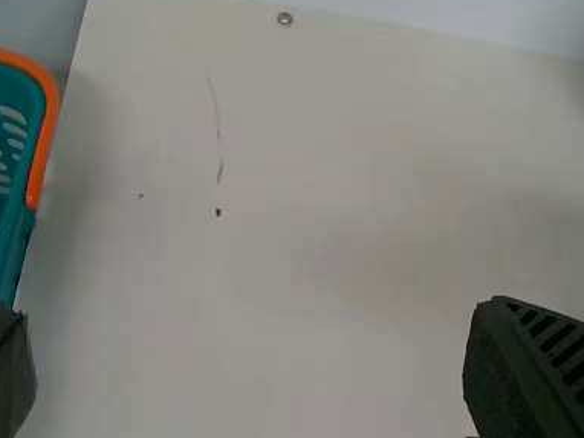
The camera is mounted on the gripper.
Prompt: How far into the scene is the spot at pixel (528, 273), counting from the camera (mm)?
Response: 477 mm, roughly.

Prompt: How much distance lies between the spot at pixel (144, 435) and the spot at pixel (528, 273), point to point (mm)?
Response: It comes to 318 mm.

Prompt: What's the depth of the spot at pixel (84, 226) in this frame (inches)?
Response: Close to 16.7 in.

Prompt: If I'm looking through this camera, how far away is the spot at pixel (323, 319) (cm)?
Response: It's about 42.5 cm away.

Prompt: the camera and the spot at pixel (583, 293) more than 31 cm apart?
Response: yes

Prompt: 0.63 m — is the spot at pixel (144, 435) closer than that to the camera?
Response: yes

